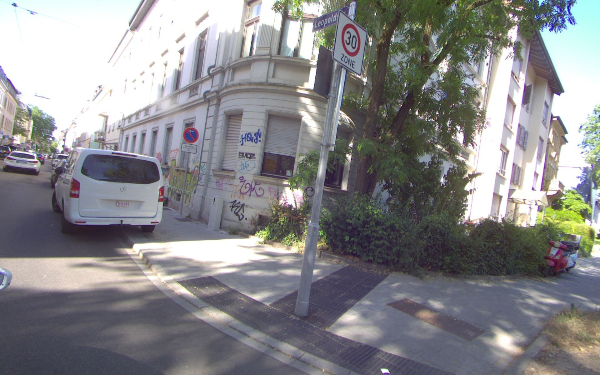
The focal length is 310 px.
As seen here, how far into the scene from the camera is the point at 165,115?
616 inches

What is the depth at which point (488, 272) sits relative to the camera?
25.5 feet

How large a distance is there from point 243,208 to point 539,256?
9.08 meters

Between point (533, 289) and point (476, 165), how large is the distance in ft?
38.7

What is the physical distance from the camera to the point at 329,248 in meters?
7.57

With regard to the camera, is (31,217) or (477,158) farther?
(477,158)

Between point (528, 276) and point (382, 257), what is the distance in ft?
19.5

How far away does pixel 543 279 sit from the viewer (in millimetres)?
9367

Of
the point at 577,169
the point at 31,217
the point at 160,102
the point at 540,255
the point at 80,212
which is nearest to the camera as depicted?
the point at 80,212

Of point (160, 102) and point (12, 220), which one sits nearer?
point (12, 220)

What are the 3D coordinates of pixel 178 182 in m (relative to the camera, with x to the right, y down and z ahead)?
(-5.24, -0.56, 13.20)

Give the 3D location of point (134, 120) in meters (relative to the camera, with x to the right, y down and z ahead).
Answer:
(-11.79, -5.12, 21.83)

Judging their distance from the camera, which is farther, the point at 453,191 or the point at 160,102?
the point at 160,102

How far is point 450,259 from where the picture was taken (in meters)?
7.12

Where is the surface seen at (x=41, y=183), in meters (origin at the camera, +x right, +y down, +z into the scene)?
(-14.31, -0.63, 16.96)

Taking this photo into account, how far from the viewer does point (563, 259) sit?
10.2 metres

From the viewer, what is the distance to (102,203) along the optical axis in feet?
21.2

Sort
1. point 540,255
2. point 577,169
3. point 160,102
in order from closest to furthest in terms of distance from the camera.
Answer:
point 540,255, point 160,102, point 577,169

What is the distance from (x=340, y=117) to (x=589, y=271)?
15.6 meters

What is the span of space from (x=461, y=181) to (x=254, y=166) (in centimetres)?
574

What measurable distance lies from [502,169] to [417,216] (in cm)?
1260

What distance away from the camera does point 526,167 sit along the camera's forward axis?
24.2 meters

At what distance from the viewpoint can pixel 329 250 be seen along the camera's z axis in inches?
299
